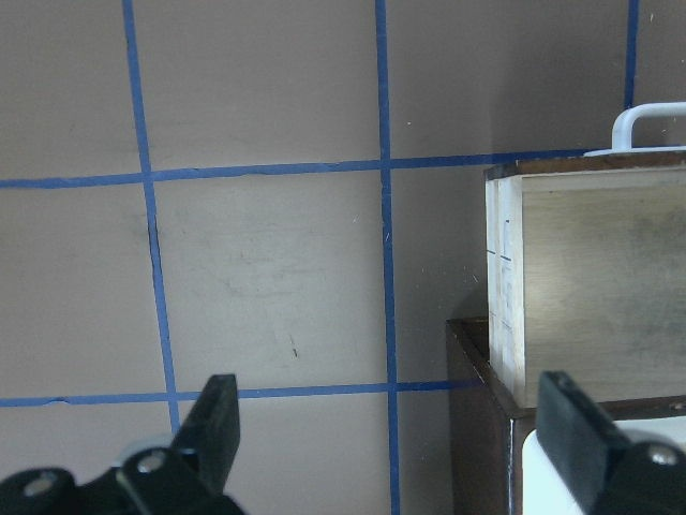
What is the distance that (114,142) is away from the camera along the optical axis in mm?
490

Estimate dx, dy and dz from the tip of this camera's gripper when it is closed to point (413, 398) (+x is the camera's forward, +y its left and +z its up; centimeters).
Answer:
(37.6, -5.4, -11.3)

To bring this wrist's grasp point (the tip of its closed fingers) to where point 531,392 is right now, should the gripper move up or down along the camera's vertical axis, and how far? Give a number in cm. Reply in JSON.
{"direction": "down", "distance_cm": 5.8}

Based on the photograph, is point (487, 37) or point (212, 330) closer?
point (487, 37)

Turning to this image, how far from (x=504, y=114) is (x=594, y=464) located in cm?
43.0

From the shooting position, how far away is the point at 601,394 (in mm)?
397

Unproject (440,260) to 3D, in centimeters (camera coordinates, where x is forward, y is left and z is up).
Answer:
(51.0, -9.0, -0.4)

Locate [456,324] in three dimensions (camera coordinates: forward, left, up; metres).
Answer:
(0.504, -0.105, -0.069)

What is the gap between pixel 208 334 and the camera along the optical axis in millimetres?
523

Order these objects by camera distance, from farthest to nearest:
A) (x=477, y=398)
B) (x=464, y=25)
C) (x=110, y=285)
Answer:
(x=110, y=285) > (x=464, y=25) > (x=477, y=398)

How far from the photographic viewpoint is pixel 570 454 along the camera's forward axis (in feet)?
0.394

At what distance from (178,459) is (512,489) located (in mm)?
287

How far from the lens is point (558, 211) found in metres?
0.384

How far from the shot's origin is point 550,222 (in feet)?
1.264

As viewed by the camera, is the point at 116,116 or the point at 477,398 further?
the point at 116,116

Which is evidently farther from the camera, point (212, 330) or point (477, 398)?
point (212, 330)

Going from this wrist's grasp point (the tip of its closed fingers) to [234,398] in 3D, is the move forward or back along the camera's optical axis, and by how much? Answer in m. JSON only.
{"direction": "back", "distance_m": 0.020}

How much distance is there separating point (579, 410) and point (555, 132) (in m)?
0.429

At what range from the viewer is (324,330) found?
523 mm

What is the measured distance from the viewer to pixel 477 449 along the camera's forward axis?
1.347 ft

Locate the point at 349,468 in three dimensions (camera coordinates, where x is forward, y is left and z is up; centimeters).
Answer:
(54.9, 0.2, -23.2)

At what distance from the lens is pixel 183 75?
47.9 cm

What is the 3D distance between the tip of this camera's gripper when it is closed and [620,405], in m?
0.247

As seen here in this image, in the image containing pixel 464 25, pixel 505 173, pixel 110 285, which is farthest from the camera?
pixel 110 285

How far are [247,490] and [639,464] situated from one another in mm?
537

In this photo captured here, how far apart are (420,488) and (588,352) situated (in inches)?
10.44

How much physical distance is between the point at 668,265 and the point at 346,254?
278 mm
